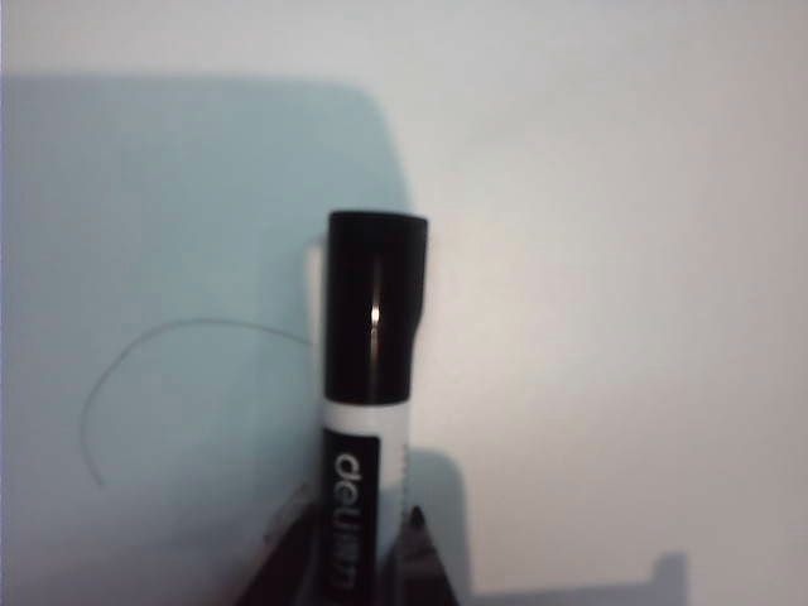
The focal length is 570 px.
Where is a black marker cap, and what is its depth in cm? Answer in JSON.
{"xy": [376, 249], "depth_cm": 7.9}
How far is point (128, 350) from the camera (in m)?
0.09
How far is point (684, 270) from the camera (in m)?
0.10
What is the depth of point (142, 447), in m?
0.10
